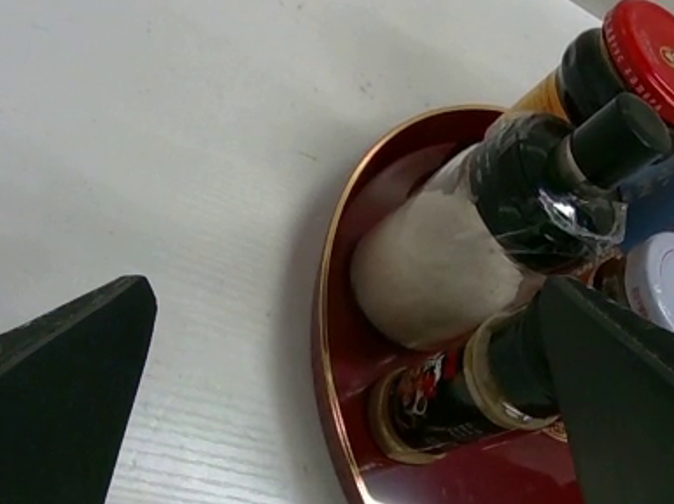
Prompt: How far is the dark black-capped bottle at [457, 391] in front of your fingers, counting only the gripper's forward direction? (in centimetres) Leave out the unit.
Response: 2.2

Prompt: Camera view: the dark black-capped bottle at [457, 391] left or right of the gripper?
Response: right

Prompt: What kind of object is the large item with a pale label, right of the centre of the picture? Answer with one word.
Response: Bottle

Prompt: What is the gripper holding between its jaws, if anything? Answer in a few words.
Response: Nothing, its jaws are open

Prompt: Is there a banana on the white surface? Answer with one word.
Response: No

